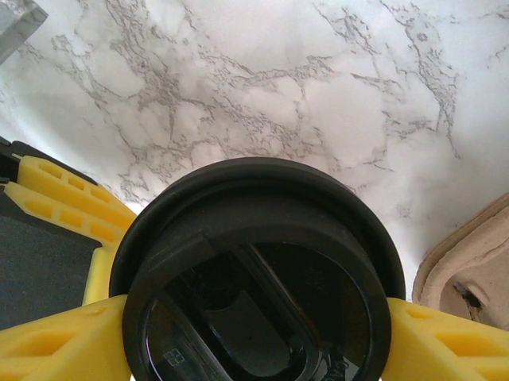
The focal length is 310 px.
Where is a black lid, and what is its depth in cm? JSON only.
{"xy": [250, 269], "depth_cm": 7.7}
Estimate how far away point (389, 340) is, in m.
0.080
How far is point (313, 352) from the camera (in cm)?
8.3
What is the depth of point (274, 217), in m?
0.072
